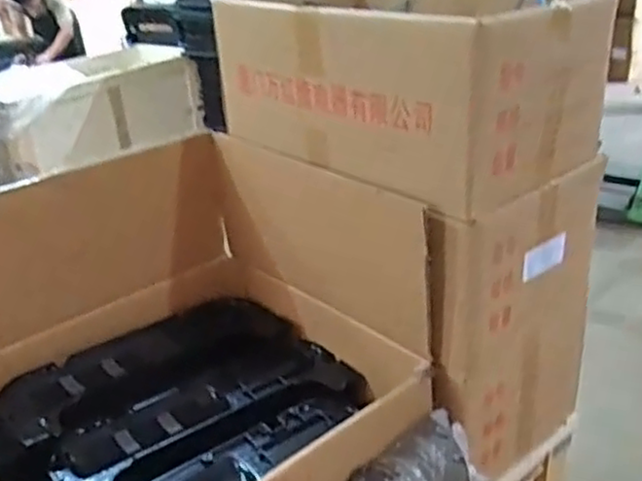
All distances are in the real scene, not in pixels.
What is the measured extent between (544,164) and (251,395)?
58.3 centimetres

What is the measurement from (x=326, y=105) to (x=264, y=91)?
0.139 meters

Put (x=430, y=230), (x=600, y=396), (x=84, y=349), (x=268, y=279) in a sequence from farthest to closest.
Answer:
1. (x=600, y=396)
2. (x=268, y=279)
3. (x=84, y=349)
4. (x=430, y=230)

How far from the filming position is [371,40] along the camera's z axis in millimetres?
910

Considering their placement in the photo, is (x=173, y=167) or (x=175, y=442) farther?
(x=173, y=167)

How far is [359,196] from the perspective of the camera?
41.55 inches

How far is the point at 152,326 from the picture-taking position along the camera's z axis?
4.142 ft

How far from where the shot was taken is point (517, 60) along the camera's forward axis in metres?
0.850

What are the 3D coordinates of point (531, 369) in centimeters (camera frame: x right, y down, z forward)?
(35.1, 21.5, 116.2)

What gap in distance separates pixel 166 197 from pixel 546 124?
2.170 ft

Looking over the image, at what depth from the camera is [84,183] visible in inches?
44.70

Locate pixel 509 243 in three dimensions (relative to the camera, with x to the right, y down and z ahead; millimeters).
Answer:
(264, 4, 977)

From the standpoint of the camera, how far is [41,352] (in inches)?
45.29

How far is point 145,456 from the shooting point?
102.4 centimetres

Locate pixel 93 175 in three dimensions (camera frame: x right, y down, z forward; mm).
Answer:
(-372, -107, 1141)

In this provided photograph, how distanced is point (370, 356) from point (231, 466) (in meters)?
0.326

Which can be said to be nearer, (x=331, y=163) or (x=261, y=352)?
(x=331, y=163)

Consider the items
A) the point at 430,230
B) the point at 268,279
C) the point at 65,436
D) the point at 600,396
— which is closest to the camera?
the point at 430,230

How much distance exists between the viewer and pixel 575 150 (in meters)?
1.038

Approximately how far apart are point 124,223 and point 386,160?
50.6 cm

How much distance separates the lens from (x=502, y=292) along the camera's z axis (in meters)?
1.011

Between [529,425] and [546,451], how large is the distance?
0.117m
